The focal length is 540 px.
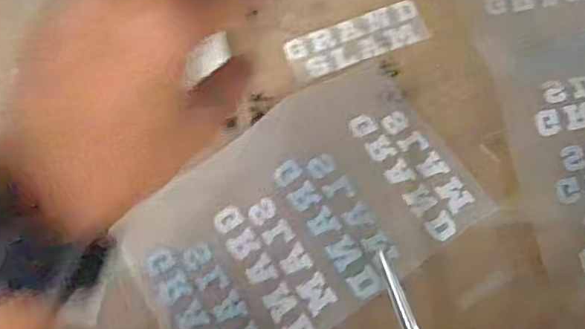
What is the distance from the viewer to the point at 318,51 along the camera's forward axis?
347 millimetres

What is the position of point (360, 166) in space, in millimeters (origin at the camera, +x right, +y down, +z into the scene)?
(39, 1, 302)

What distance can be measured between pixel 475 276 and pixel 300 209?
10.1 centimetres

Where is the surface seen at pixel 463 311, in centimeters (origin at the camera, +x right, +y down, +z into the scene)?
(8.9, 7.7, 27.0)

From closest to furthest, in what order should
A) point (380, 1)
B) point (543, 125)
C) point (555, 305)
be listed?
1. point (555, 305)
2. point (543, 125)
3. point (380, 1)

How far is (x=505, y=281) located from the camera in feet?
0.89

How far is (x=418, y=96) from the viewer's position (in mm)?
324

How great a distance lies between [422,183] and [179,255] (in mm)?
139

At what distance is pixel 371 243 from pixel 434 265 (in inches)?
1.44

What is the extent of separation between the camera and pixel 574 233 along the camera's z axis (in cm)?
27.0

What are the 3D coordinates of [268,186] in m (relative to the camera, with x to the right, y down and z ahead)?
(-0.012, 0.013, 0.306)

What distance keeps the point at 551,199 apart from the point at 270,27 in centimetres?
20.2

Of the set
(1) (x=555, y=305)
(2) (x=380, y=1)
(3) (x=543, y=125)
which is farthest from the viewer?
(2) (x=380, y=1)

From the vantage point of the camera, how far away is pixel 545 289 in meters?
0.27

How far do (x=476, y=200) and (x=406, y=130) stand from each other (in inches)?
2.30

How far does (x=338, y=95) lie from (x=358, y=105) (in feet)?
0.04

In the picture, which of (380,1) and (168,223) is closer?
(168,223)

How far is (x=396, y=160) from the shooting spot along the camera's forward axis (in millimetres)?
306

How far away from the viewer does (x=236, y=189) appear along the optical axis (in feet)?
1.02

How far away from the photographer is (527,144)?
295mm

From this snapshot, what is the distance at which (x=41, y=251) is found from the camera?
8.09 inches

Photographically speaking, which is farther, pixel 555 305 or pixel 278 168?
pixel 278 168

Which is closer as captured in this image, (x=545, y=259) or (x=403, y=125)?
(x=545, y=259)
